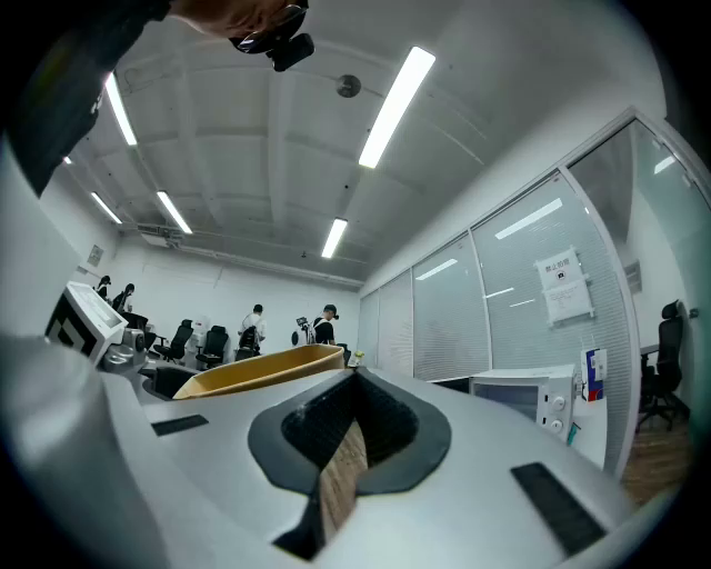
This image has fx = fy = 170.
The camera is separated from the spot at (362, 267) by 4.54 m.
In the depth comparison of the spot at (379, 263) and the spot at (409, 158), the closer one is the spot at (409, 158).
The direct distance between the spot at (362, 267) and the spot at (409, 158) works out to 2.92 m.
